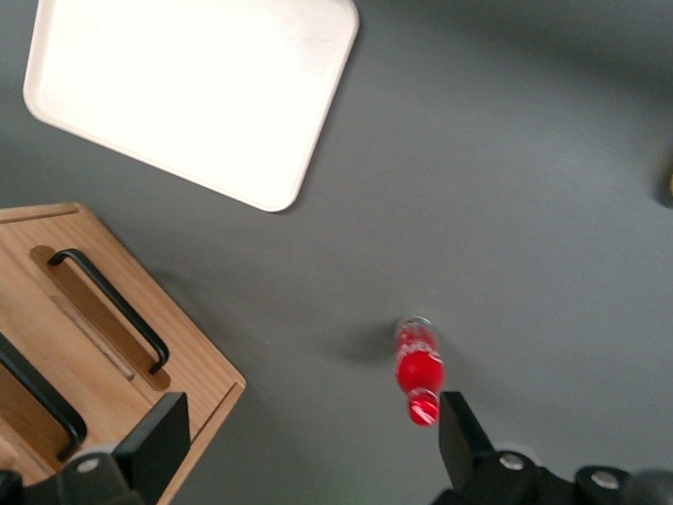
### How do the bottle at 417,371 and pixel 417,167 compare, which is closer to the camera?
the bottle at 417,371

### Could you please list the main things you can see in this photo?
Tray, bottle, wooden drawer unit, gripper fingers

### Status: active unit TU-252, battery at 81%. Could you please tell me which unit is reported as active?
The active unit is TU-252.

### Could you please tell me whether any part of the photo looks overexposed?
Yes, the large pale surface at the top is so bright that it looks washed out.

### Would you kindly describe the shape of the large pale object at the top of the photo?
It is a flat rectangle with rounded corners.

